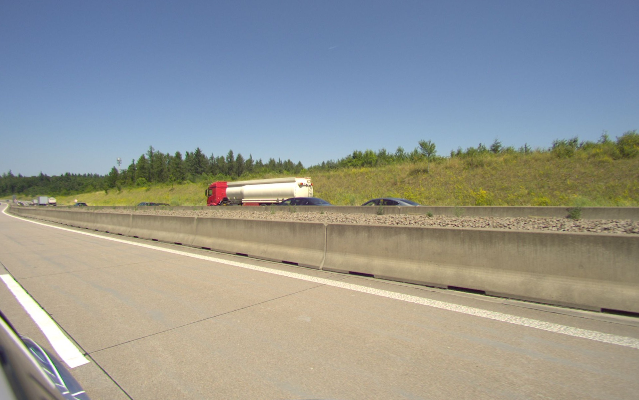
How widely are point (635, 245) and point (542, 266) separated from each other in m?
1.06

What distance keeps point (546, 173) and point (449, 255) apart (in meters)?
27.0

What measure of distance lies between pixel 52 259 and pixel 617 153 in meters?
34.8

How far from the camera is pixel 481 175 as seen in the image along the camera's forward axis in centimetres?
3066

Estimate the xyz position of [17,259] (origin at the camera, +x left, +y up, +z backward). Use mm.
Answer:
(8351, -1647, -9331)

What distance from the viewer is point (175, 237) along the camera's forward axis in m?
12.5

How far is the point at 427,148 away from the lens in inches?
1320

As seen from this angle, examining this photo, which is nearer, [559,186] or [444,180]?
[559,186]

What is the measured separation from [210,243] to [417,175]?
28607 millimetres

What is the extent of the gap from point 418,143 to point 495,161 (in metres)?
7.32

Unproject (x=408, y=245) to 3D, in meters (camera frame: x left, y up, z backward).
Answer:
(-1.77, -0.84, -6.23)

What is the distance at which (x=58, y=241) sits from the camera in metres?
14.0

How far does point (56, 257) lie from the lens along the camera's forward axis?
9660 millimetres

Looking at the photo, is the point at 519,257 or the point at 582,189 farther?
the point at 582,189

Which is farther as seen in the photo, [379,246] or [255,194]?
[255,194]

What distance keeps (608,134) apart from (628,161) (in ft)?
16.8

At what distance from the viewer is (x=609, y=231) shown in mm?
5374

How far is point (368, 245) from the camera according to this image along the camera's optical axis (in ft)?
22.1

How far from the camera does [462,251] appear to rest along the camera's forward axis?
5629 mm

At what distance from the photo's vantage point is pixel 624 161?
24.6 metres

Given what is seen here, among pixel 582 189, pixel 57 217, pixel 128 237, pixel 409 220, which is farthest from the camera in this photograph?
pixel 57 217

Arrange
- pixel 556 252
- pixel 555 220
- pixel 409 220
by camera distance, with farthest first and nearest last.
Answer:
pixel 409 220
pixel 555 220
pixel 556 252

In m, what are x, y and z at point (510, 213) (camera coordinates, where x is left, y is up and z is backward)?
(-4.46, -0.32, -7.58)
